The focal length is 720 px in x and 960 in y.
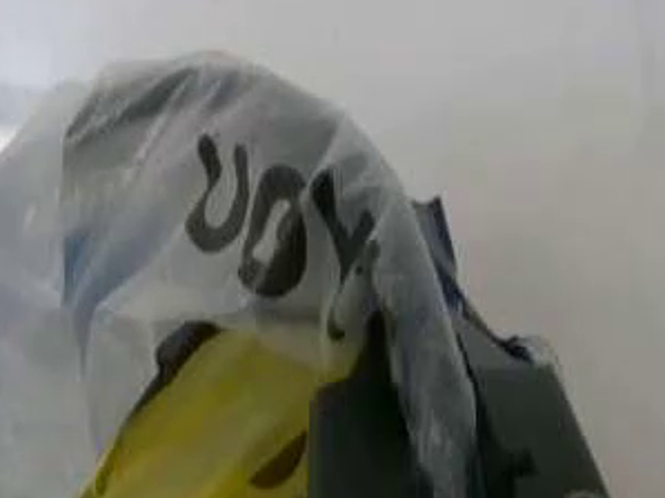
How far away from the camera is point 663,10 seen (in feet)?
1.083

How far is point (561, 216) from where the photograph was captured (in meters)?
0.353

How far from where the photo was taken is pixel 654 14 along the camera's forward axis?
0.330 meters

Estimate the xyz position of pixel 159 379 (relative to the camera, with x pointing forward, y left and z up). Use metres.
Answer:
(0.129, 0.031, -0.018)

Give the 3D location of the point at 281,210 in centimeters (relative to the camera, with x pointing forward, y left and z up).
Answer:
(12.2, 0.9, 0.5)

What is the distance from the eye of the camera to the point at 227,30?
31.8 cm

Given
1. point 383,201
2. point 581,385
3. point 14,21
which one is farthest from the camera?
point 581,385

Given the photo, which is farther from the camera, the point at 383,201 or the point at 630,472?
the point at 630,472

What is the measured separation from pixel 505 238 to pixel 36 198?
246mm

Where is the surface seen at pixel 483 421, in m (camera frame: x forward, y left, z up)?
(0.104, -0.022, -0.019)

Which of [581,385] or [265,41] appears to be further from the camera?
[581,385]

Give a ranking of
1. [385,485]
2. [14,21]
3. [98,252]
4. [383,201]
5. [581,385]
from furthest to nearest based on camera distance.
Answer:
[581,385] → [14,21] → [98,252] → [383,201] → [385,485]

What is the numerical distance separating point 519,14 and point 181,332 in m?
0.241

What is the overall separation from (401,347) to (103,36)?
0.810ft

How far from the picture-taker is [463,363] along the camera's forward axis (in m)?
0.110

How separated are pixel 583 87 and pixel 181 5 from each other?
0.596 feet

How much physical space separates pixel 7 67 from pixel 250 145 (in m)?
0.228

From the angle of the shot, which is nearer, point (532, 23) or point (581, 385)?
point (532, 23)

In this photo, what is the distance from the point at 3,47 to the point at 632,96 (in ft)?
0.918

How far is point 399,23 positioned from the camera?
32.3cm

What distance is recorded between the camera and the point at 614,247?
36.0 cm

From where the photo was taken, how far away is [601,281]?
1.196 ft

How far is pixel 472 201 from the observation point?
34.8cm
